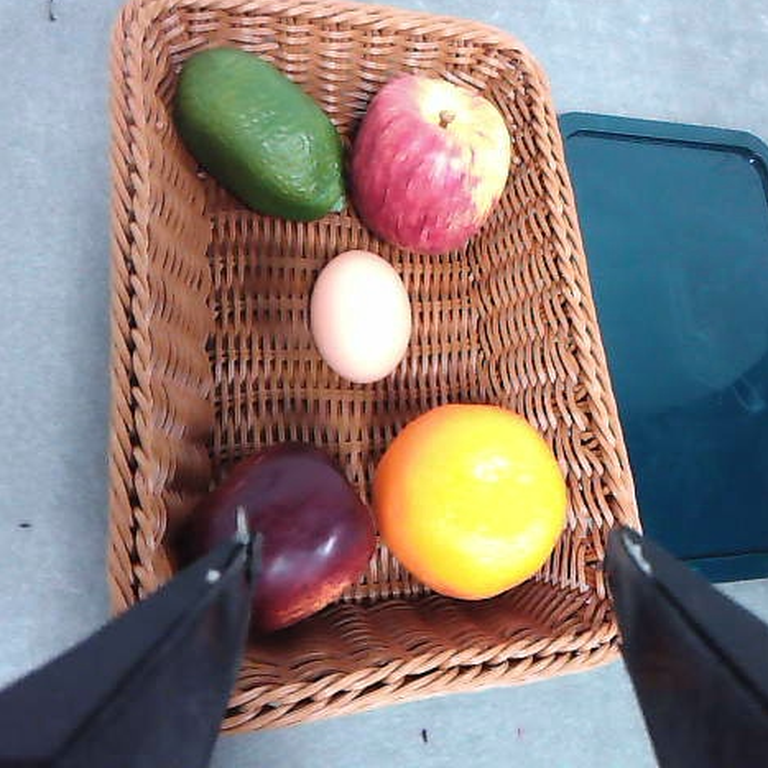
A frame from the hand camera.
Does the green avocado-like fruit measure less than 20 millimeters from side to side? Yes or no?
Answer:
No.
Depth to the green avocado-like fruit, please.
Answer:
About 311 millimeters.
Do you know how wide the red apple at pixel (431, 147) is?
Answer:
About 67 millimeters.
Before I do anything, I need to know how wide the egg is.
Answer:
About 43 millimeters.
